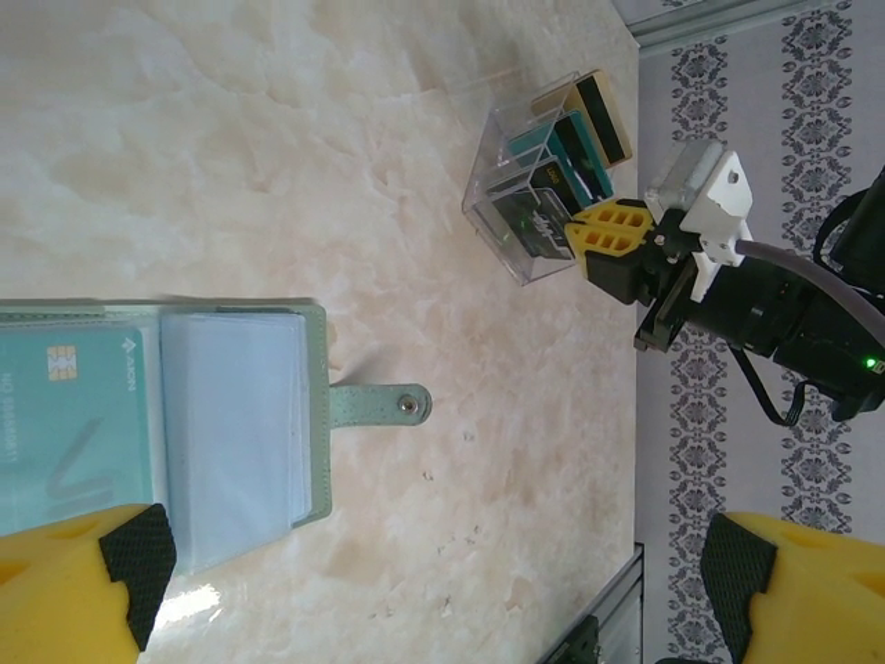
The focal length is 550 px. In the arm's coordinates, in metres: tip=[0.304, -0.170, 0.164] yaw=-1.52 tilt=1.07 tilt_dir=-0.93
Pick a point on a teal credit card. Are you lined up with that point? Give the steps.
Teal credit card: at (75, 443)
Spot straight below the gripper: (67, 455)
Error right in the image ≈ 0.002 m
Error up in the image ≈ 0.004 m
Image right, in the arm's axes = (cos(yaw), sin(yaw)) = (cos(-1.52), sin(-1.52)) = (0.051, -0.999)
Image up, in the arm's axes = (-sin(yaw), cos(yaw)) = (0.999, 0.051)
Move = error right × image right + error up × image up = 0.002 × (0.051, -0.999) + 0.004 × (0.999, 0.051) = (0.004, -0.002) m
Goal = tip + move = (0.304, -0.170) + (0.004, -0.002) = (0.308, -0.172) m
Distance to move = √(0.004² + (-0.002)²) = 0.004 m
Lined up (within 0.02 m)? 0.004 < 0.02, so yes
